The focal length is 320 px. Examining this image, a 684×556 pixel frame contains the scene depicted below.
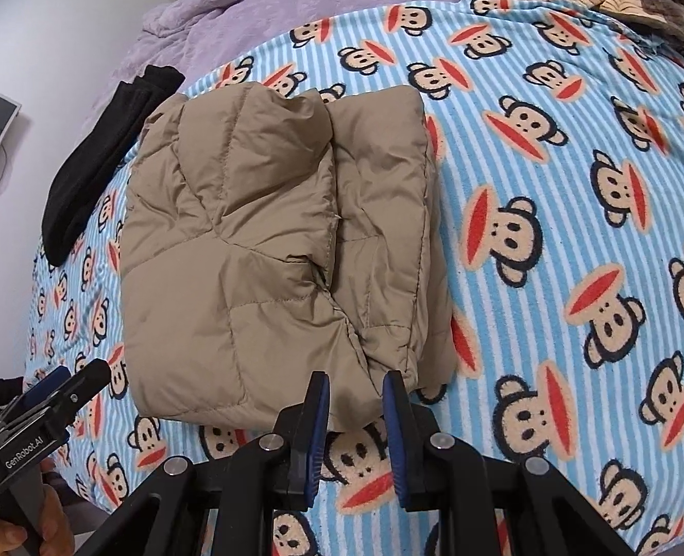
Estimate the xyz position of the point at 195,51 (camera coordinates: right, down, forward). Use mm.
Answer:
(-341, -532, 539)

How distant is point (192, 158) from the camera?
8.88 inches

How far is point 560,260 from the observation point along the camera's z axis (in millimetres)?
216

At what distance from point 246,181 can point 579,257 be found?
26.8cm

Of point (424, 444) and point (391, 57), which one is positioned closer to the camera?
point (424, 444)

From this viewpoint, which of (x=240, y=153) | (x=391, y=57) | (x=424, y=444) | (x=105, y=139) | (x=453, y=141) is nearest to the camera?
(x=424, y=444)

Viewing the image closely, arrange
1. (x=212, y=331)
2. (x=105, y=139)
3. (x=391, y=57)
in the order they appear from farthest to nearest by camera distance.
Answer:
(x=105, y=139)
(x=391, y=57)
(x=212, y=331)

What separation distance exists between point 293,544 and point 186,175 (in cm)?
32.8

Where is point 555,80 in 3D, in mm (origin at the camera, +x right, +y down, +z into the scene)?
(249, -244, 259)

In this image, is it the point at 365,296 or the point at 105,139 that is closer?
the point at 365,296

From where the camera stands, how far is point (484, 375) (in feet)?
0.696

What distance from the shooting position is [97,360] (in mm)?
160

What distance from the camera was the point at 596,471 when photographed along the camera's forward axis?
6.16 inches

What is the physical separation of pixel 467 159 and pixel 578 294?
158 millimetres

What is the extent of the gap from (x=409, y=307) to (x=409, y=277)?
17 mm

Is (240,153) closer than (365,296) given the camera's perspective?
No

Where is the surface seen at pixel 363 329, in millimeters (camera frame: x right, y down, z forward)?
(11, 27, 167)

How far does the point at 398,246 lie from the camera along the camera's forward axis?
0.175 metres

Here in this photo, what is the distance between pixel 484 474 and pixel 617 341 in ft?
0.751

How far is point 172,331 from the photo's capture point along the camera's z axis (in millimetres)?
185

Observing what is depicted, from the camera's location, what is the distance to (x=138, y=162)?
0.271 metres

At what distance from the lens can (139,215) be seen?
0.829 ft

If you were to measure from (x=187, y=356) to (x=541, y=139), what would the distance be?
1.155 feet
